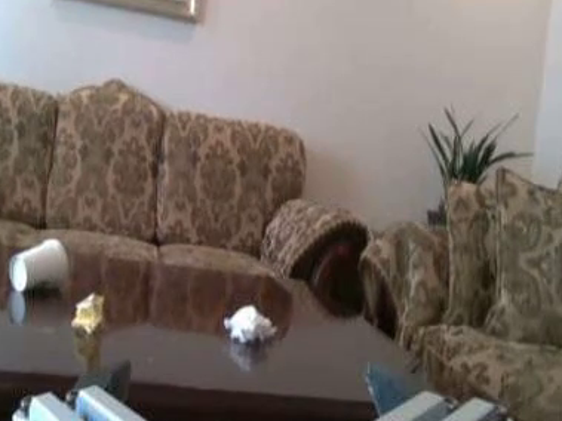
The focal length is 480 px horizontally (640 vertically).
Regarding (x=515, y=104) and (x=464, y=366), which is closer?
(x=464, y=366)

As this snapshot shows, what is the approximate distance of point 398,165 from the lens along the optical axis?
3.174 meters

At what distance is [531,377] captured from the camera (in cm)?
132.0

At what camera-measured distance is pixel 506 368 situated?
4.489 feet

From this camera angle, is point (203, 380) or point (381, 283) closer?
point (203, 380)

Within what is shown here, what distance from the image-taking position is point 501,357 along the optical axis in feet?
4.680

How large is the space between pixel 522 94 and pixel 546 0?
48.4 cm

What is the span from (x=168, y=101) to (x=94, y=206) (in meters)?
0.704

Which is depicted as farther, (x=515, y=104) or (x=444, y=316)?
(x=515, y=104)

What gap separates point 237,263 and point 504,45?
227.9 cm

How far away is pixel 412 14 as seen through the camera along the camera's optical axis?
10.390 feet

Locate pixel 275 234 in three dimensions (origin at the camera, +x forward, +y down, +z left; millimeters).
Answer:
(2388, 89, 36)

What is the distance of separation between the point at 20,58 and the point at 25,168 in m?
0.605

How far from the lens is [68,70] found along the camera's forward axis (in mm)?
2649

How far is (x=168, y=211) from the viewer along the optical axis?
2453 millimetres

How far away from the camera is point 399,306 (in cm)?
182.4

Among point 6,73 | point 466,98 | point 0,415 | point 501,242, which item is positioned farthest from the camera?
point 466,98

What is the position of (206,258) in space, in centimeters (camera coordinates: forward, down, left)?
(205.6, 15.5, 32.3)

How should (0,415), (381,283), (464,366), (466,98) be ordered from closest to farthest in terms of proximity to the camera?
(0,415) < (464,366) < (381,283) < (466,98)

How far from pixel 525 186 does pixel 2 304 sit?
5.188 feet

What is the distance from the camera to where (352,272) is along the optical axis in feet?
6.785

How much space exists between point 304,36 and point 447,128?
3.399 ft

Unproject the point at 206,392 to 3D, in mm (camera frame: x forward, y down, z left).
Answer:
(686, 196, 108)
